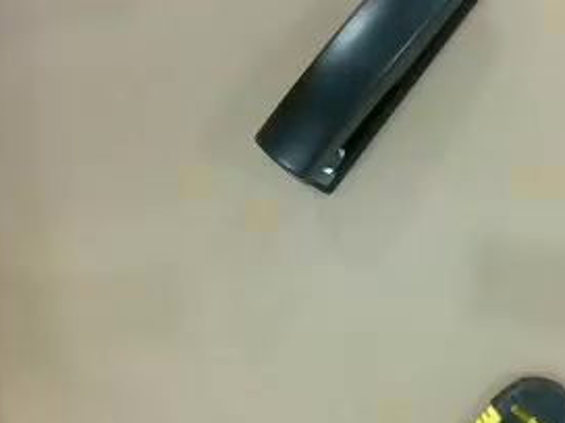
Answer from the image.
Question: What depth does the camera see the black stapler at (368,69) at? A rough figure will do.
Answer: Roughly 30 cm.

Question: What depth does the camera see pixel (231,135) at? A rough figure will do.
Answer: Roughly 36 cm.

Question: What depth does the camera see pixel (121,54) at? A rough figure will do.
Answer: Roughly 38 cm.

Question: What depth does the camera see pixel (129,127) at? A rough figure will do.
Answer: Roughly 38 cm.

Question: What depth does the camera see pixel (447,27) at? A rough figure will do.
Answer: Roughly 31 cm.

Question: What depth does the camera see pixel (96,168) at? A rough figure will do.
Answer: Roughly 39 cm.

